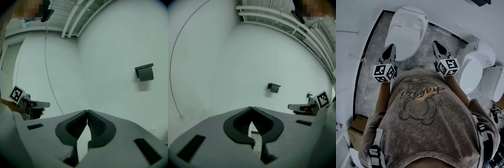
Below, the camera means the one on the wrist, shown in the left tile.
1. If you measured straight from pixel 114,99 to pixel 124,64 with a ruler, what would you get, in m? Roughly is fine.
0.49 m.
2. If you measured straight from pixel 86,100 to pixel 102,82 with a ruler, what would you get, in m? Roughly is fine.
0.66 m.
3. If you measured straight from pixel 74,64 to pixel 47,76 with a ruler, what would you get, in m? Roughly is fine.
0.68 m.
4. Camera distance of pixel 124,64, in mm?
461 mm.
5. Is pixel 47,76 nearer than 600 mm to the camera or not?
No.
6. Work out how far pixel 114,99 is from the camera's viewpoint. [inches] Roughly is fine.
25 in.
